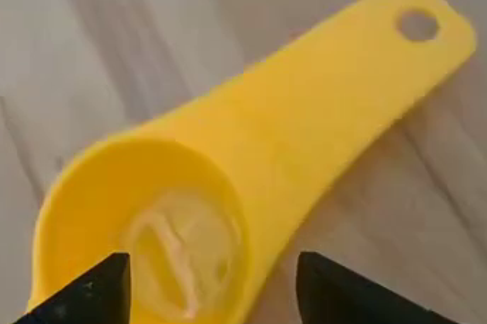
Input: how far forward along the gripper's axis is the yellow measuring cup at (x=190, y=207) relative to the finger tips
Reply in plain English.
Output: About 3.0 cm.
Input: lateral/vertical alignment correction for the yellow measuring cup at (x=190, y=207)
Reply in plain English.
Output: Needs 0.7 cm to the left and 0.6 cm up to point at the yellow measuring cup at (x=190, y=207).
